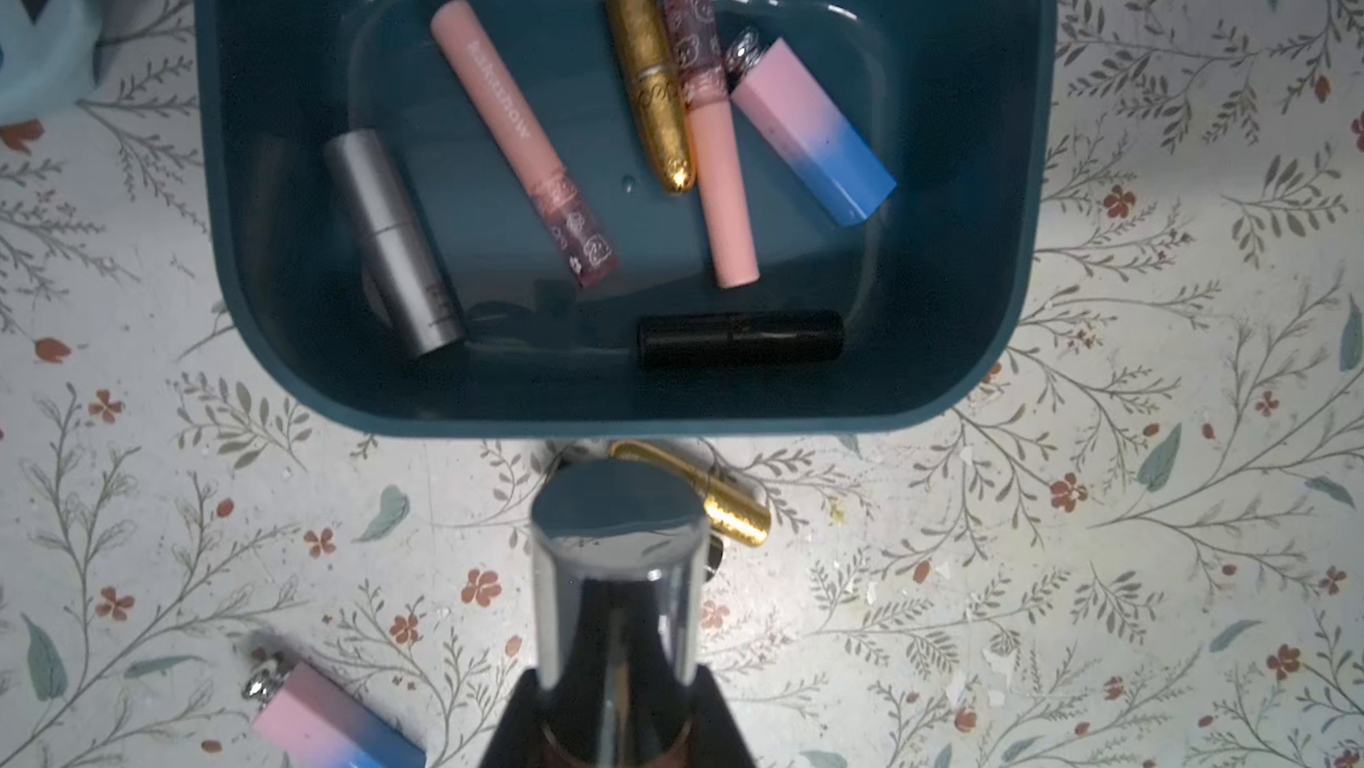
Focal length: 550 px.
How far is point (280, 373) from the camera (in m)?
0.154
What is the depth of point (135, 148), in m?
0.200
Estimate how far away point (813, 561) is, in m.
0.251
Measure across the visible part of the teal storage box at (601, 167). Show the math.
Actual size ≈ 24.3 cm
Edges: (206, 167), (1041, 167)
Size in the image = 1041 - 206 = 835 px
